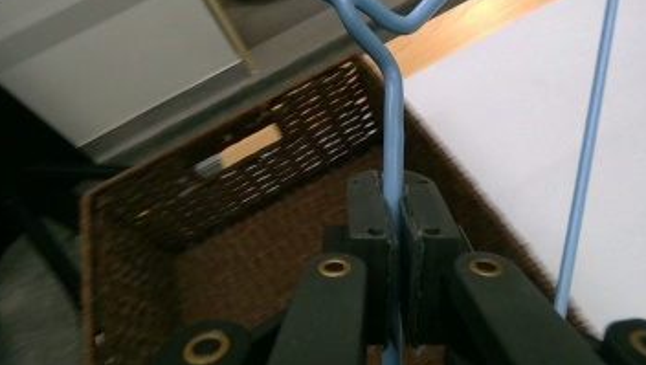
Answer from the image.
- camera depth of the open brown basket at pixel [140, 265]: 0.364 metres
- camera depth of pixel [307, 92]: 0.341 metres
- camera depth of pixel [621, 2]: 0.430 metres
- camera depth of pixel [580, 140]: 0.359 metres
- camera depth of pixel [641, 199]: 0.315 metres
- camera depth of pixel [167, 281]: 0.393 metres
